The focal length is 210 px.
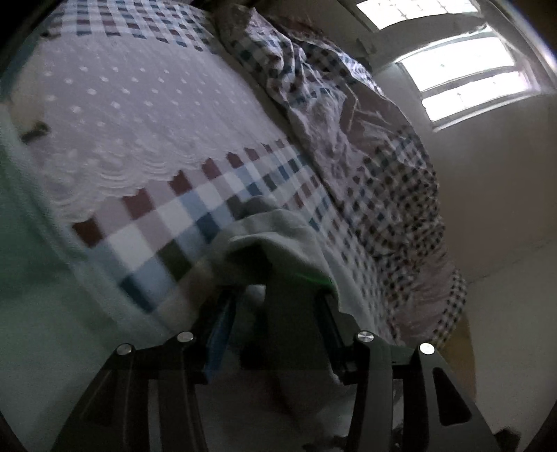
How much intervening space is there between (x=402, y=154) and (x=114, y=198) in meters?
0.751

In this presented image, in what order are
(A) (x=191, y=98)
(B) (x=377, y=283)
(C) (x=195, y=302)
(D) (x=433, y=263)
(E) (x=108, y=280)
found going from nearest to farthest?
1. (E) (x=108, y=280)
2. (C) (x=195, y=302)
3. (A) (x=191, y=98)
4. (B) (x=377, y=283)
5. (D) (x=433, y=263)

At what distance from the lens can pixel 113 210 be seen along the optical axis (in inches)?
4.03

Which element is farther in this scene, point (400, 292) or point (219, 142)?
point (400, 292)

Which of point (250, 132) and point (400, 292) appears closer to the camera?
point (250, 132)

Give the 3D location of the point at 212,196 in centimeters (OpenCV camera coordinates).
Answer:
(-5.7, -4.1, 18.8)

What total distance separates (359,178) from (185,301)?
50.5 cm

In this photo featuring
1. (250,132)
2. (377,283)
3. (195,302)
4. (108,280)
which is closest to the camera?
(108,280)

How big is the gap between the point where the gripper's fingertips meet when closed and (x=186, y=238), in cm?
7.6

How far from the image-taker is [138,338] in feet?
0.296

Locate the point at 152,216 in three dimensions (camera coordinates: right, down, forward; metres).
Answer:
(-0.082, -0.017, 0.127)

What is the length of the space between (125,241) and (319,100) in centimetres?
48.3

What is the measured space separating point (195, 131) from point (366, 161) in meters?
0.477

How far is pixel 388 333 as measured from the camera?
562 mm

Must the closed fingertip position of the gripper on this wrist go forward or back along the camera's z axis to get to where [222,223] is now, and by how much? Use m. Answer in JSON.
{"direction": "forward", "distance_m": 0.056}

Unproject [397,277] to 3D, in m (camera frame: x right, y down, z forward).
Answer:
(0.412, 0.121, 0.630)

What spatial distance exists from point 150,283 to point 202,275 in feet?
0.139

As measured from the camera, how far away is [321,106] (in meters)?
0.411

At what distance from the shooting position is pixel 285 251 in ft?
0.396

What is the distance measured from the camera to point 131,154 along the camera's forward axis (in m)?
0.124

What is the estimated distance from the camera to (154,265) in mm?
116

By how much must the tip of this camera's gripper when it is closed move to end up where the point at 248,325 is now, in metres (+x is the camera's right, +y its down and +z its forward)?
(-0.020, 0.031, 0.028)

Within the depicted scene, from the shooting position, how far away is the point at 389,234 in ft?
1.923

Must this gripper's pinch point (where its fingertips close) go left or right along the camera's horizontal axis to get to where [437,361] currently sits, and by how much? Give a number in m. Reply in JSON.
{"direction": "right", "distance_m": 0.061}

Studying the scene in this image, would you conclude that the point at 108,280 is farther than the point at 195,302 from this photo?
No

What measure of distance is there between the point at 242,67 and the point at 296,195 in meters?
0.313

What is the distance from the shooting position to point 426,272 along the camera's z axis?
74.5 cm
